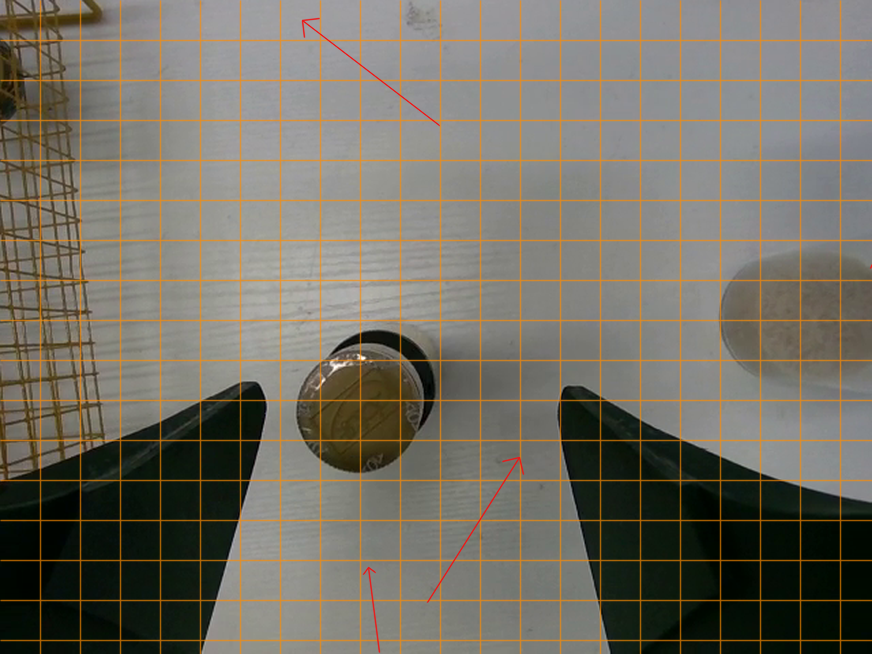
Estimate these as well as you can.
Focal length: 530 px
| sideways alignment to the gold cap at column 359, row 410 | left: 1.0 cm |
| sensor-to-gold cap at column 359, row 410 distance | 11.3 cm |
